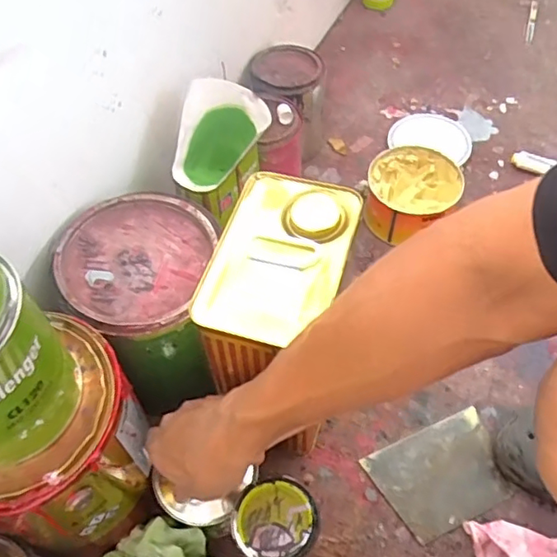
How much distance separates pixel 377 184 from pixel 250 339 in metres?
0.426

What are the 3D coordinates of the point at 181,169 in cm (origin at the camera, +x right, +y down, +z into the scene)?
(-10.9, -12.3, 63.9)

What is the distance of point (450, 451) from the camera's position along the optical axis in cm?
60.4

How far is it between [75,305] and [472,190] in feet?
1.889

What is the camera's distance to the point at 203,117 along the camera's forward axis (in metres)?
0.658

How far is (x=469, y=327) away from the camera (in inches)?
11.44

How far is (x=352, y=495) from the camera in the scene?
0.592 meters

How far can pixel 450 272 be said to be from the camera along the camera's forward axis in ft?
0.909

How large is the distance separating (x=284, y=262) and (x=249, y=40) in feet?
1.566

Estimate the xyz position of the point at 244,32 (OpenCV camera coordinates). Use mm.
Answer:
(-47, -338, 782)

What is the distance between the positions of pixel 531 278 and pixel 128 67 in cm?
46.5

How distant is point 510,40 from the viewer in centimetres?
106.4

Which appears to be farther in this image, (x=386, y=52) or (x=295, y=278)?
(x=386, y=52)

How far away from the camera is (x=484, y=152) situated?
0.866 m

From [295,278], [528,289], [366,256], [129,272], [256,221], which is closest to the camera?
[528,289]

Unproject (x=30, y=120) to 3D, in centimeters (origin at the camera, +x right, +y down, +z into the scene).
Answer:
(-22.6, -14.4, 52.0)

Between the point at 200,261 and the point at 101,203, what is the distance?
4.68 inches

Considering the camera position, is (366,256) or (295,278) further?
(366,256)

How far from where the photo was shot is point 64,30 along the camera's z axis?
0.512m

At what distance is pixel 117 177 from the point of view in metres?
0.615

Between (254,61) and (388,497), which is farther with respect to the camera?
(254,61)

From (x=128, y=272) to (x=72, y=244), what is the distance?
0.204ft

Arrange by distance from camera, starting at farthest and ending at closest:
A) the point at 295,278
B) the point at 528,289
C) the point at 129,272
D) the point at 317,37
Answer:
1. the point at 317,37
2. the point at 129,272
3. the point at 295,278
4. the point at 528,289
